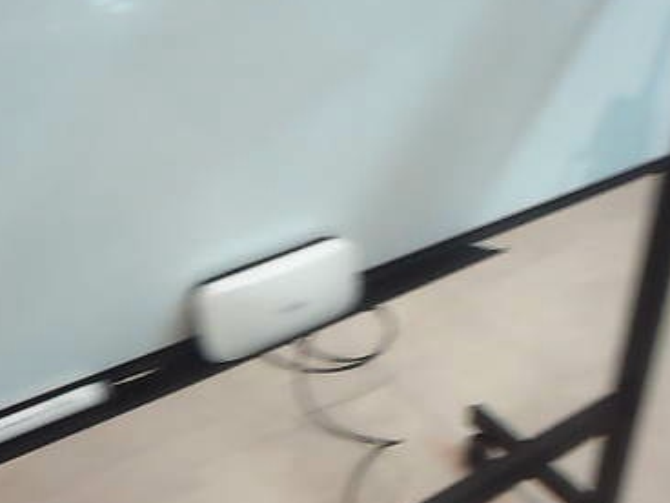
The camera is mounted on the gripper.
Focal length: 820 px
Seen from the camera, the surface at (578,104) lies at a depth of 2.4 ft.
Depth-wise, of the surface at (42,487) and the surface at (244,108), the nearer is the surface at (244,108).
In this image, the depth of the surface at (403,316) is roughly 5.8 ft.
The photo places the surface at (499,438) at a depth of 4.4 ft.
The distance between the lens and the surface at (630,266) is 6.3 ft.
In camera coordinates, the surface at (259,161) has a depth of 1.8 ft.
